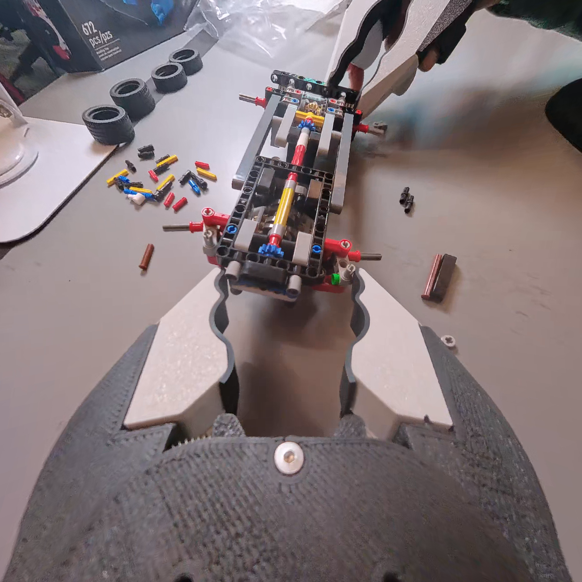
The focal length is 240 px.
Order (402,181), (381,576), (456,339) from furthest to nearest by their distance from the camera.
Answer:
(402,181) > (456,339) > (381,576)

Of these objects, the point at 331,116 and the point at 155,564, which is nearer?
the point at 155,564

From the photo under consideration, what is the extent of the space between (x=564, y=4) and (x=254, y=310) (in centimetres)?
37.4

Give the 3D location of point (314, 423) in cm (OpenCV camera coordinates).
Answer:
(1.4, 7.8, 14.4)

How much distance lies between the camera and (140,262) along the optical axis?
0.669 feet

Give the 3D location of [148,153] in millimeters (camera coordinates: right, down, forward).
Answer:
(-152, -147, 261)

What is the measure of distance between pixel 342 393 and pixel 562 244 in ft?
0.667

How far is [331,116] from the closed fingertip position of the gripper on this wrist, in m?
0.136

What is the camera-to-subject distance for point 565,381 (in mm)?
144

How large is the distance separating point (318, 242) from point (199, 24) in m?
0.497

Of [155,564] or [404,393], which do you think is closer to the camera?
[155,564]

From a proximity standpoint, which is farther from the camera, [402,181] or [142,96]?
[142,96]

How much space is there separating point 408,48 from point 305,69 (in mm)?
185

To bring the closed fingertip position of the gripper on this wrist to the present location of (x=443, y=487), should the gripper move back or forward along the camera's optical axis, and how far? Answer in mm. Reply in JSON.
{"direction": "back", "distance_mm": 106}

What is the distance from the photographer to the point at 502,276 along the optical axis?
176 mm

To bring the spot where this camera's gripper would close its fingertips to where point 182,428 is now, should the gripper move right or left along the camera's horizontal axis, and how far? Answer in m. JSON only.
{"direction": "left", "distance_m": 0.027}

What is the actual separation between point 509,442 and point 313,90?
0.277 meters

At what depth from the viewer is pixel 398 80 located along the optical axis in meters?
0.203

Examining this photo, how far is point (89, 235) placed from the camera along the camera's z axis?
22.0cm

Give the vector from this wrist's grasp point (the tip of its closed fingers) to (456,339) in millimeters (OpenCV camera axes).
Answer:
(108, 46, 7)

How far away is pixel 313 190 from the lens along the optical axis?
0.157 m

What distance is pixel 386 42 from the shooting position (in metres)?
0.245

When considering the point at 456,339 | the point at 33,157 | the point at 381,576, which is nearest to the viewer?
the point at 381,576

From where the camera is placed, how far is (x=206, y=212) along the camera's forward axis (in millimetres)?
141

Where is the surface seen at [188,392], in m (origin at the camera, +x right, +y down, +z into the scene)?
(-0.028, 0.028, 0.067)

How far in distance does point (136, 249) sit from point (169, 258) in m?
0.033

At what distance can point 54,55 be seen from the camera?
350mm
